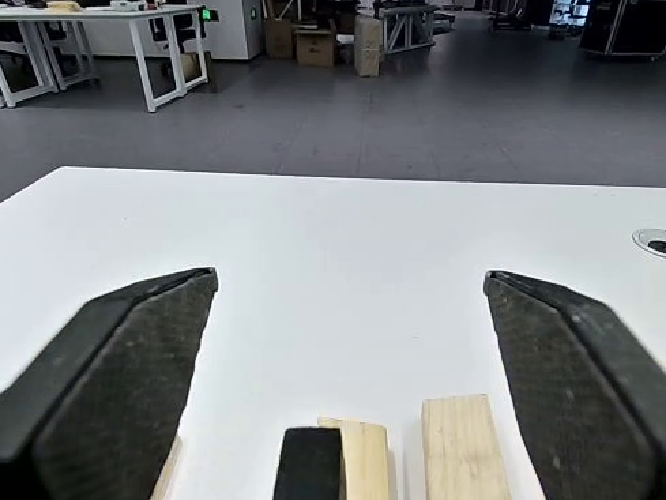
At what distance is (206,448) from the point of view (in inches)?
9.00

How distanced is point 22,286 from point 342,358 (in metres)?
0.284

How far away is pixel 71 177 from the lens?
1.792 feet

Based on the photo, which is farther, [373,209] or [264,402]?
[373,209]

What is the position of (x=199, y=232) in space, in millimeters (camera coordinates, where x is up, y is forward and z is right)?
(18, 432, -136)

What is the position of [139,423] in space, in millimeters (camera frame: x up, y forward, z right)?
(-29, 70, -32)

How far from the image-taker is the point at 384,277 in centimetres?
35.9

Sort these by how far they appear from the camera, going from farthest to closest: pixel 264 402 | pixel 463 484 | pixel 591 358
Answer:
pixel 264 402 → pixel 463 484 → pixel 591 358

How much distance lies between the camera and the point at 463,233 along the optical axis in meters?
0.415

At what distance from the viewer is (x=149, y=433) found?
7.2 cm

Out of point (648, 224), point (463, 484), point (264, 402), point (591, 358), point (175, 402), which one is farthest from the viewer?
point (648, 224)

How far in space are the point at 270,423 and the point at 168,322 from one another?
18.4 cm

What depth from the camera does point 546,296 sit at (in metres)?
0.072

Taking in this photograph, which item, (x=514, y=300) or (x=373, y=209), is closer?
(x=514, y=300)

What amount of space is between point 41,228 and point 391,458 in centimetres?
42.1

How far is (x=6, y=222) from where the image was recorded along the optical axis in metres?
0.455

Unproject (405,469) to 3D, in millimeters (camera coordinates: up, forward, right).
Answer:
(-116, 212, 38)

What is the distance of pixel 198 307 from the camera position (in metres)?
0.093

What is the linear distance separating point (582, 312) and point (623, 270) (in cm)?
36.8

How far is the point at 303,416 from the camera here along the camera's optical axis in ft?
0.795

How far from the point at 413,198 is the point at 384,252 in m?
0.119

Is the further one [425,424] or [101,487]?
[425,424]

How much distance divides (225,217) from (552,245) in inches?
13.36
